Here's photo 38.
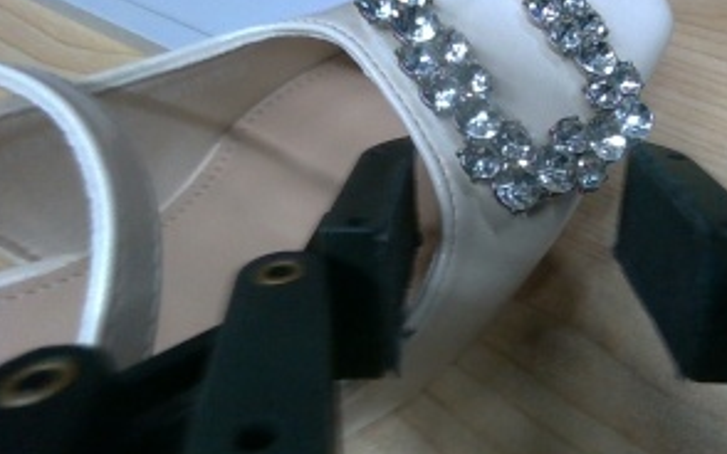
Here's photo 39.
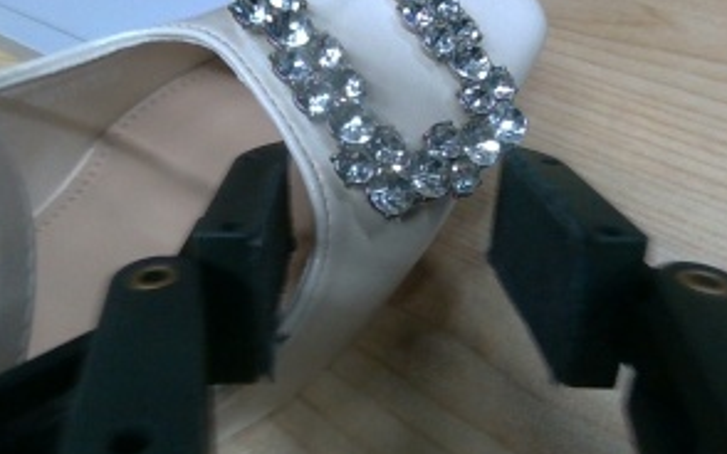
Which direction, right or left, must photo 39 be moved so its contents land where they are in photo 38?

right

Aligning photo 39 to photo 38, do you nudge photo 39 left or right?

right

